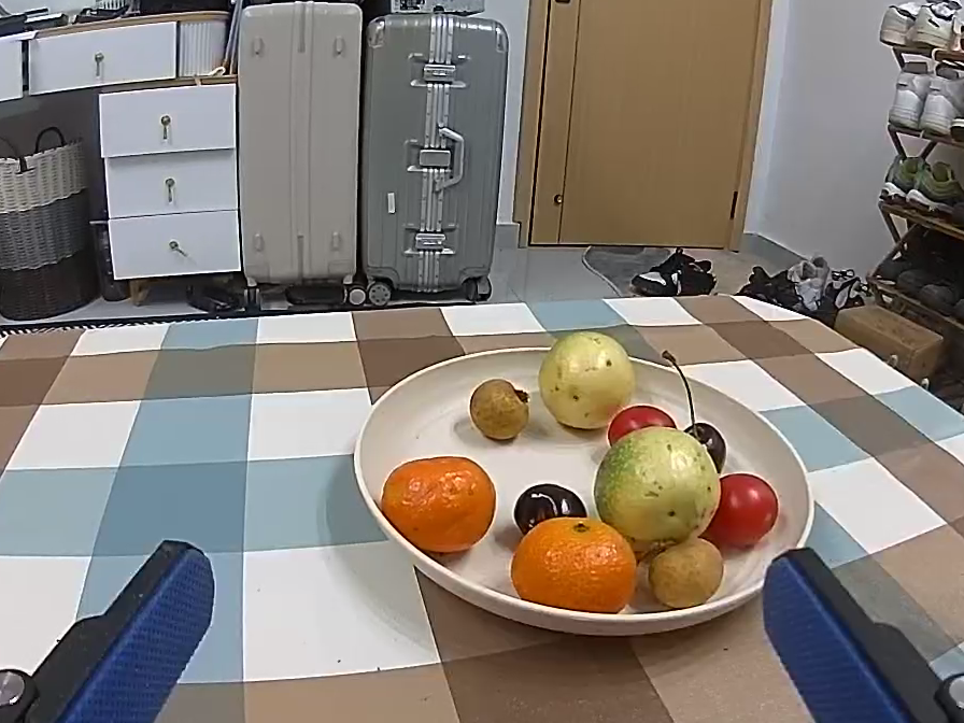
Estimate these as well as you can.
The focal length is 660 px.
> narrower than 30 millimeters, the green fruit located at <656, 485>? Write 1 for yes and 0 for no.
0
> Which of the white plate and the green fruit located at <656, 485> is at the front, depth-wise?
The nearer one is the green fruit.
